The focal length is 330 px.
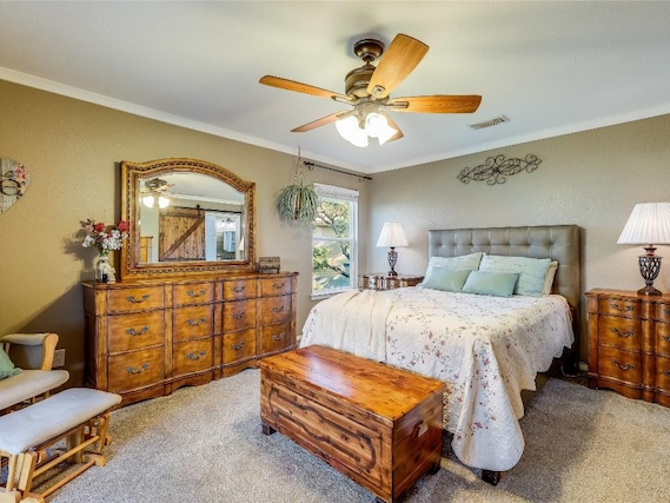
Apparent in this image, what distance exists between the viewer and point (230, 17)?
6.26 feet

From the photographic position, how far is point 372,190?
538 centimetres

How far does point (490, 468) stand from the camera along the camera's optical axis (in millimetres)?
1736

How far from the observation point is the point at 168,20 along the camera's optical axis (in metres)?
1.93

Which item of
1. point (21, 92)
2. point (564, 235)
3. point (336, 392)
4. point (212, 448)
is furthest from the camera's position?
point (564, 235)

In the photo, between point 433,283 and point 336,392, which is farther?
point 433,283

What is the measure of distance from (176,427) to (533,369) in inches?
100

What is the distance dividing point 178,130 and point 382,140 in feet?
7.35

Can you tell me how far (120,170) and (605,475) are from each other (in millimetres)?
4154

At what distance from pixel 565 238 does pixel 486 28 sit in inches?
93.6

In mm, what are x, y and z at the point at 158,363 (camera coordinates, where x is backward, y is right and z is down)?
(-2861, -1491, 948)

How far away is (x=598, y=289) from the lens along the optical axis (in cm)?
322

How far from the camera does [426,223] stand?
4.67 meters

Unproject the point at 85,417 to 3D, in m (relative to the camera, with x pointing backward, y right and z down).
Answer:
(-1.86, -1.37, 0.91)

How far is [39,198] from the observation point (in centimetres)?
269

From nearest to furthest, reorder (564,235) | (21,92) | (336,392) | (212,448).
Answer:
1. (336,392)
2. (212,448)
3. (21,92)
4. (564,235)

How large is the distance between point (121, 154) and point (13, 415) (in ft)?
7.12

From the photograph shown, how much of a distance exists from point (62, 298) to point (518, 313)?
142 inches

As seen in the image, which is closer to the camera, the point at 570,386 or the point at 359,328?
the point at 359,328

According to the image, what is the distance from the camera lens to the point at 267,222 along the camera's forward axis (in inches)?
164

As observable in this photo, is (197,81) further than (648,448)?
Yes

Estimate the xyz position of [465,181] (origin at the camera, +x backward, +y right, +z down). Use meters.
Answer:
(-4.26, 1.69, -0.90)

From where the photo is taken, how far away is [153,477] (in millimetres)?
1883
